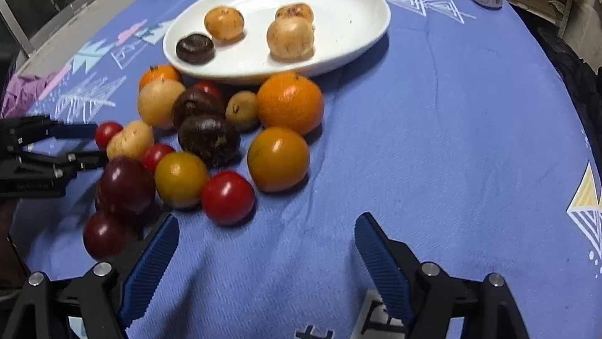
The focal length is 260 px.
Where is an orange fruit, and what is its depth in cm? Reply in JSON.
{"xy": [289, 100], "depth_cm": 16.1}
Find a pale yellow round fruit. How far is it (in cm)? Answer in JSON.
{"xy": [156, 97], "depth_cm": 19.2}
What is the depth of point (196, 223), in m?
0.16
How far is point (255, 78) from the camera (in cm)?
19.0
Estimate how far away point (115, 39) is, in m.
0.42
